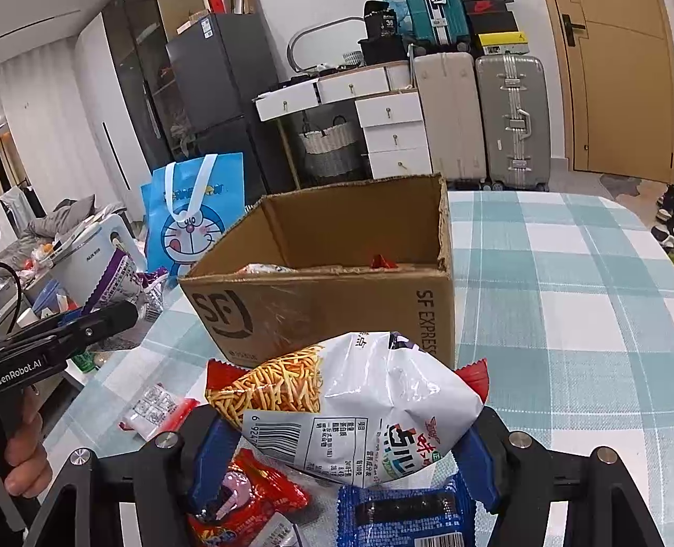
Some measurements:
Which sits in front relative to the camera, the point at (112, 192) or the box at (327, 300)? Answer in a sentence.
The box at (327, 300) is the nearer one.

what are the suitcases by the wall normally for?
carrying clothes and belongings when travelling

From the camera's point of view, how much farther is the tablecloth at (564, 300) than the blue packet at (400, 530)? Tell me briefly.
Just about 139 millimeters.

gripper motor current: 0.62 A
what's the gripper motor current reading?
The gripper motor current is 0.62 A.

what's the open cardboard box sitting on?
It's on the table with the checked cloth.

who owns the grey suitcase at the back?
can't tell from the photo

